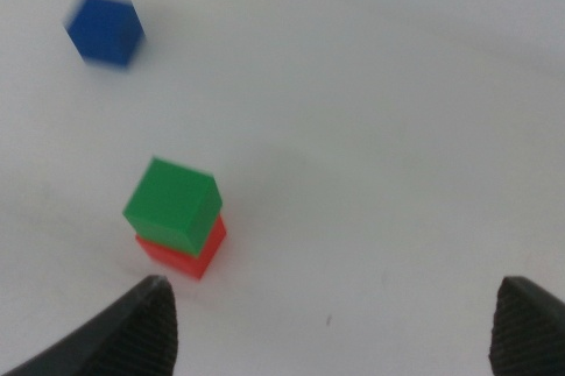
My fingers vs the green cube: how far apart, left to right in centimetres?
10.6 to the left

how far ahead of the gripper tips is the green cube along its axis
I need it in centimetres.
24.6

